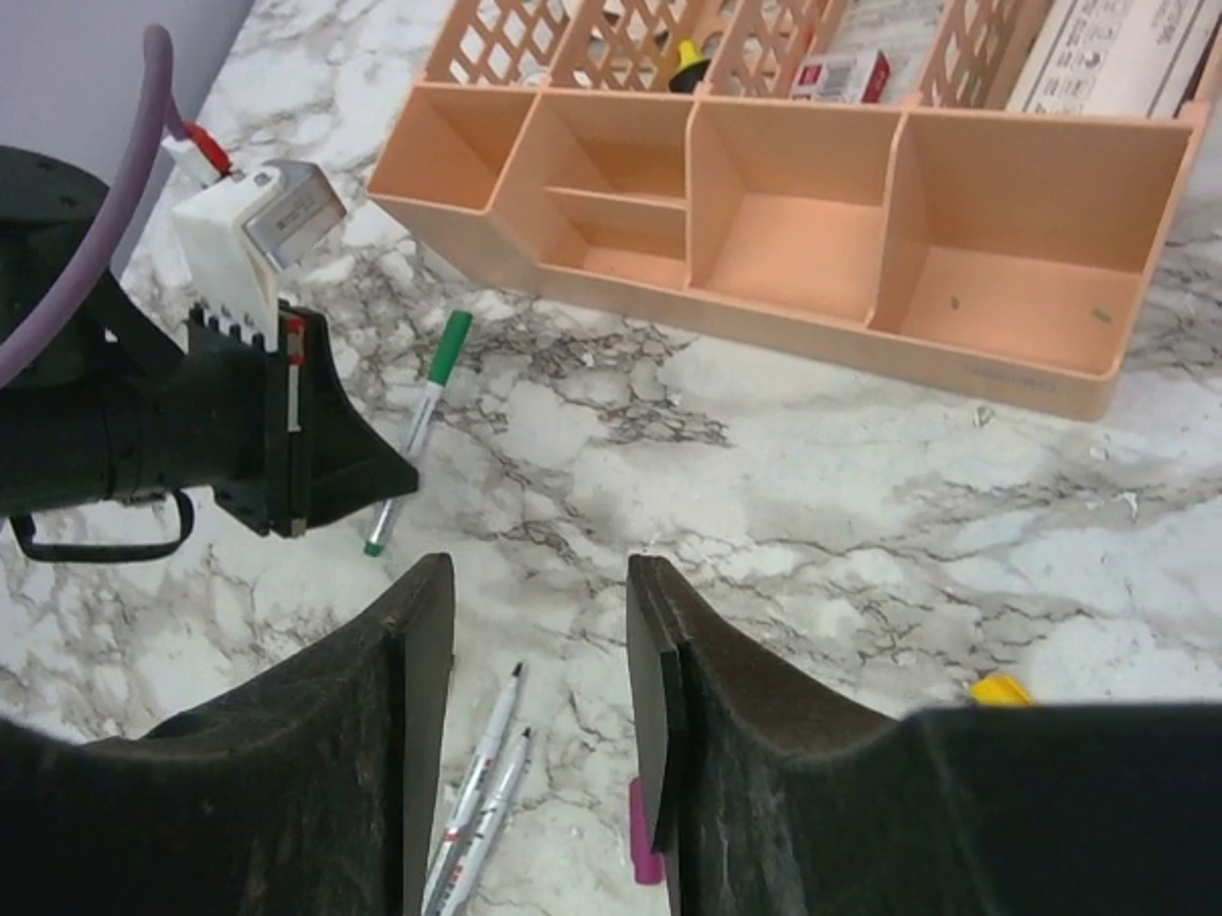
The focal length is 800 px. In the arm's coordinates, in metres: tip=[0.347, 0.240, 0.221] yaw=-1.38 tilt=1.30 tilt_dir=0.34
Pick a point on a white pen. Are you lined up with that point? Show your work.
White pen: at (448, 908)
Where the gripper would land if it went straight down: (794, 682)
Offset right in the picture ≈ -0.160 m
Offset up in the picture ≈ -0.087 m
Picture right, in the arm's axes = (cos(yaw), sin(yaw)) = (cos(-1.38), sin(-1.38)) = (0.190, -0.982)
Picture up, in the arm's axes = (-sin(yaw), cos(yaw)) = (0.982, 0.190)
Move = offset right × picture right + offset up × picture up = -0.160 × (0.190, -0.982) + (-0.087) × (0.982, 0.190) = (-0.116, 0.141) m
Target = tip + move = (0.347, 0.240) + (-0.116, 0.141) = (0.231, 0.381) m
Distance to move = √((-0.116)² + 0.141²) = 0.183 m
Lined up (within 0.02 m)? 0.183 ≥ 0.02, so no
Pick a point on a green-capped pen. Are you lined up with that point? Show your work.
Green-capped pen: at (459, 325)
Where the gripper would land if it went straight down: (794, 682)
Offset right in the picture ≈ -0.160 m
Offset up in the picture ≈ 0.205 m
Picture right, in the arm's axes = (cos(yaw), sin(yaw)) = (cos(-1.38), sin(-1.38)) = (0.190, -0.982)
Picture up, in the arm's axes = (-sin(yaw), cos(yaw)) = (0.982, 0.190)
Move = offset right × picture right + offset up × picture up = -0.160 × (0.190, -0.982) + 0.205 × (0.982, 0.190) = (0.171, 0.196) m
Target = tip + move = (0.347, 0.240) + (0.171, 0.196) = (0.518, 0.436) m
Distance to move = √(0.171² + 0.196²) = 0.260 m
Lined up (within 0.02 m)? 0.260 ≥ 0.02, so no
